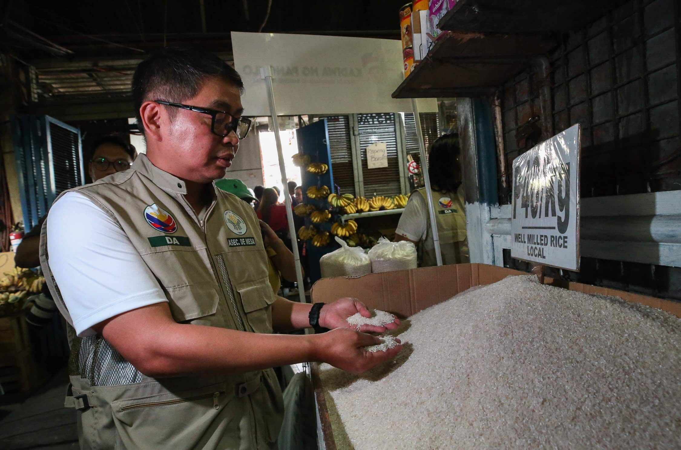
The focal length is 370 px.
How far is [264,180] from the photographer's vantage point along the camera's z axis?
28.6 ft

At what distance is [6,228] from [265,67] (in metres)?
4.87

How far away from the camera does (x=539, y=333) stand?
2.44 feet

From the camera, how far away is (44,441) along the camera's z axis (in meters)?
2.54

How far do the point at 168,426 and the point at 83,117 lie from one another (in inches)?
244

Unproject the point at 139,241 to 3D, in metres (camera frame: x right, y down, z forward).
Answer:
(-0.42, 0.03, 0.78)

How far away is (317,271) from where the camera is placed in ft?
15.4

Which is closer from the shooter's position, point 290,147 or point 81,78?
point 81,78

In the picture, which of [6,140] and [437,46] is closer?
[437,46]

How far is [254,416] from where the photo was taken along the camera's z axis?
924mm

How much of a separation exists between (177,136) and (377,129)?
4.12 meters

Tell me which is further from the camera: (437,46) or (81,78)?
(81,78)

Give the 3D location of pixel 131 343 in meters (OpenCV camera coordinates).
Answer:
(-0.39, 0.22, 0.69)

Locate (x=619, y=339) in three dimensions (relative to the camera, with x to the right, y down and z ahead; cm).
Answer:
(51, 21, 68)

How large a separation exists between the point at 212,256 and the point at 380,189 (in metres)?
4.01

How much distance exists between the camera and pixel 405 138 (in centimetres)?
461

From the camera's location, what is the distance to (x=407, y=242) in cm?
189

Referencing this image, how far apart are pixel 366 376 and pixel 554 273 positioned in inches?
31.9

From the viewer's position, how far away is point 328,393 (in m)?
0.92

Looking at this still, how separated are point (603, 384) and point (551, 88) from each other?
38.2 inches

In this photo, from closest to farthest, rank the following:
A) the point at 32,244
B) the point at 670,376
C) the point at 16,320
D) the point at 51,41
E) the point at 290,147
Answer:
the point at 670,376 → the point at 32,244 → the point at 16,320 → the point at 51,41 → the point at 290,147

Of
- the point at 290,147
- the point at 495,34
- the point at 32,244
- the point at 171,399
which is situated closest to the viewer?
the point at 171,399

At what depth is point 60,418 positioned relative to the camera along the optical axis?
2.81 metres
